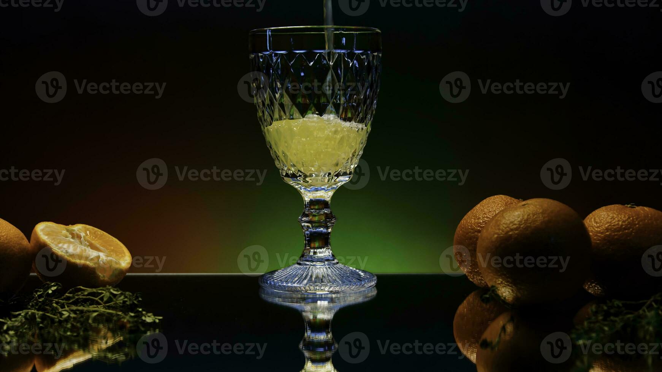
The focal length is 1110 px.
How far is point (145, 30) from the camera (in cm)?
81.6
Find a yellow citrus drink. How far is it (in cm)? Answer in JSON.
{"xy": [315, 149], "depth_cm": 70.8}
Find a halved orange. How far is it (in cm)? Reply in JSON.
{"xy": [79, 255], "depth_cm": 69.1}
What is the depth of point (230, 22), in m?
0.818
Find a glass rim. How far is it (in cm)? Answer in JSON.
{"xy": [313, 30], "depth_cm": 69.6}
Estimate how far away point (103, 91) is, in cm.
82.2
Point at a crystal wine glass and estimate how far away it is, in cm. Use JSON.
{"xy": [316, 133], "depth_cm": 70.4}
